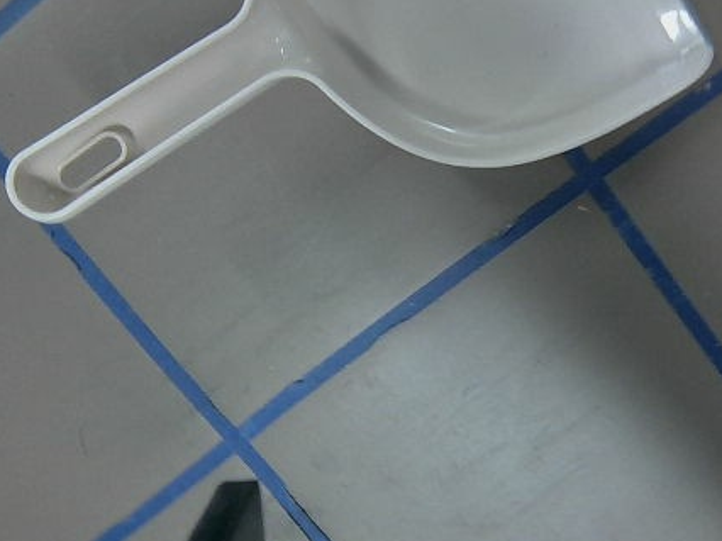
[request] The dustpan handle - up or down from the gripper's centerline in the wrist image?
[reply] Up
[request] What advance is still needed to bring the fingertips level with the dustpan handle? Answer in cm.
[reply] 19.7 cm
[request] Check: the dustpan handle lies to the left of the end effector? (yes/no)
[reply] Yes
